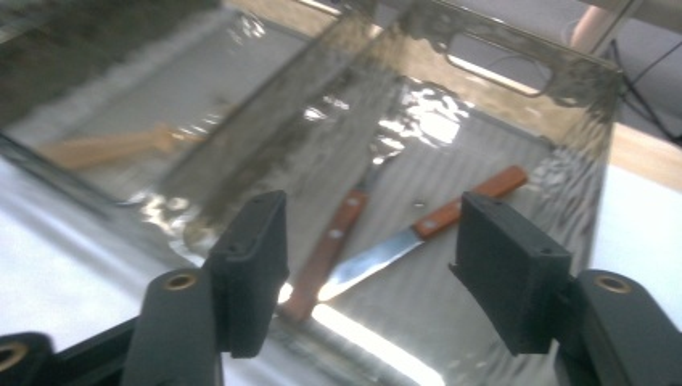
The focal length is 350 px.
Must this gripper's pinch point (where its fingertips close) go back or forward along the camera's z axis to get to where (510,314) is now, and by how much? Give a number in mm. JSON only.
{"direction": "back", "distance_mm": 36}

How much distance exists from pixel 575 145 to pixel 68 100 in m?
0.37

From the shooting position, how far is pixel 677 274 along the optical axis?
236mm

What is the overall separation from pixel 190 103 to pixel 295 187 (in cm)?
13.1

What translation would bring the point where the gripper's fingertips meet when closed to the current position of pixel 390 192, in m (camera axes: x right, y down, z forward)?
(0.027, -0.007, 0.143)

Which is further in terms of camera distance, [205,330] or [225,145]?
[225,145]

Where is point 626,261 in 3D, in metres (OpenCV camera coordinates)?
(0.196, 0.047, 0.238)

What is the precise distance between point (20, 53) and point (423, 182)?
0.918 ft

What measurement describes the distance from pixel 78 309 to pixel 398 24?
276 millimetres

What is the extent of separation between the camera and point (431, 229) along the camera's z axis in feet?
0.76

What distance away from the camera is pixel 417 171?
269 mm

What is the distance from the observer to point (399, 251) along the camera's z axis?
8.88 inches

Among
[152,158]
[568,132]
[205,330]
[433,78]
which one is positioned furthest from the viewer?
[433,78]

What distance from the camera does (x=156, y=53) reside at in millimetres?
308

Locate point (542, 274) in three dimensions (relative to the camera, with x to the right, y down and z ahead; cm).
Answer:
(4.0, 1.6, 6.9)

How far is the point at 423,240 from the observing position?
232mm

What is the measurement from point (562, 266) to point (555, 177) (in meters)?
0.22

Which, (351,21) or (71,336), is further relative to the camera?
(351,21)

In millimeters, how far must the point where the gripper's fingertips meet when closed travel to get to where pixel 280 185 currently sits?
104

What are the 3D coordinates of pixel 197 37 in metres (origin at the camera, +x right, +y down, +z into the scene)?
(-0.138, -0.150, 0.336)

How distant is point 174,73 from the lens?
1.001 ft

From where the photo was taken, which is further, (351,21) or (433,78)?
(433,78)

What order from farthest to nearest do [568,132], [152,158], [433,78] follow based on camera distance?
[433,78] > [568,132] > [152,158]

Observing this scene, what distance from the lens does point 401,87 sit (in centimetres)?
32.0

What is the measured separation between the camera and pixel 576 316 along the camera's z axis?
6.5 cm

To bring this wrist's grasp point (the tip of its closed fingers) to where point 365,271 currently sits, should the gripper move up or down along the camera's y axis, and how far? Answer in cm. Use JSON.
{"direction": "down", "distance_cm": 4.2}

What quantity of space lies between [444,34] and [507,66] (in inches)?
2.24
